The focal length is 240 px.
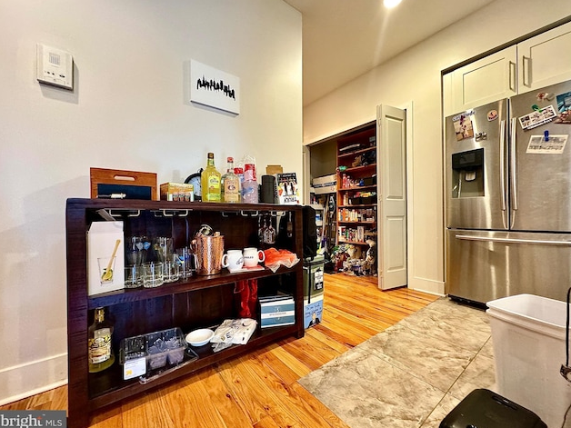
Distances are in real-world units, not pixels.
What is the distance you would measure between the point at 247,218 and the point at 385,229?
1.66 m

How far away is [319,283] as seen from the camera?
1.84 meters

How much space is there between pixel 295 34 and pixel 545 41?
6.44 ft

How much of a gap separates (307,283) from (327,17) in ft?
8.01

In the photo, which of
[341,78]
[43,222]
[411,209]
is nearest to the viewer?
[43,222]

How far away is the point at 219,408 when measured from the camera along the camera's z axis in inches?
39.8

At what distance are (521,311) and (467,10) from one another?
2651 mm

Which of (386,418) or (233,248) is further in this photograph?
(233,248)

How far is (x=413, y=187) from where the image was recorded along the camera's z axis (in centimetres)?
269

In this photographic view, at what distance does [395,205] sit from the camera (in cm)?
271

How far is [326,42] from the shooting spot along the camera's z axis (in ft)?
8.52

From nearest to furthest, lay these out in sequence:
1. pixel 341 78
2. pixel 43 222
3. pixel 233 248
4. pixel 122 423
1. pixel 122 423
2. pixel 43 222
3. pixel 233 248
4. pixel 341 78

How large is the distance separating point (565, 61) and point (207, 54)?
259cm

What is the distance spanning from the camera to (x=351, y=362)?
1.33 m

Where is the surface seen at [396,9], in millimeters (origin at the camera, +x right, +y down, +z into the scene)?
(1022, -1873, 2169)

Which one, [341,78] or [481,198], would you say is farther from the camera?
[341,78]

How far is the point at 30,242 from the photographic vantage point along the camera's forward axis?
113cm

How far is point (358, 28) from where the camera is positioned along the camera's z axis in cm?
240

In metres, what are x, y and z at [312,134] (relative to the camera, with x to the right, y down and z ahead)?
(0.47, -1.38, 4.09)

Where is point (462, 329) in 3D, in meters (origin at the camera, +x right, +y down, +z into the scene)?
(1.28, 0.83, 1.69)

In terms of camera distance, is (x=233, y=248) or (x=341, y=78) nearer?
(x=233, y=248)

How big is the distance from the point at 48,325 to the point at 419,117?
3.45 m

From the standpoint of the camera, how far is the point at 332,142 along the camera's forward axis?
4.42 metres
